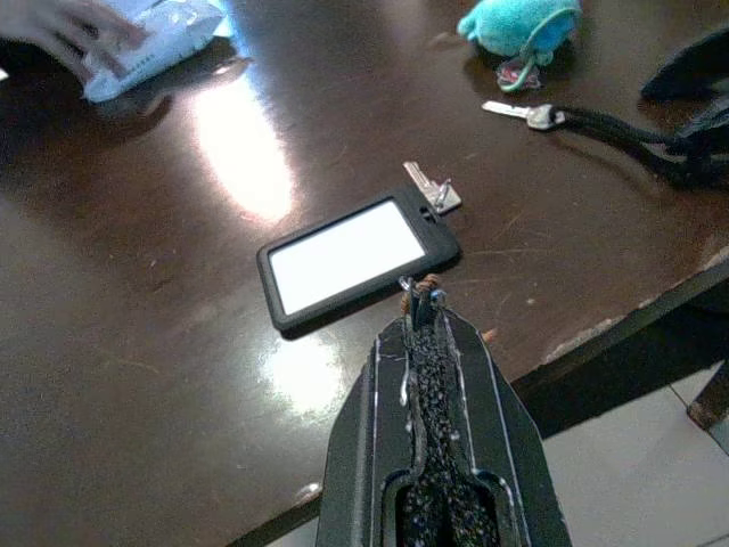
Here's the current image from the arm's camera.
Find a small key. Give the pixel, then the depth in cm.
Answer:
(x=433, y=188), 26.6 centimetres
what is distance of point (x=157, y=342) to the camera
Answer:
24.4 centimetres
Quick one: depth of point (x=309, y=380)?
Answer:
20.9 centimetres
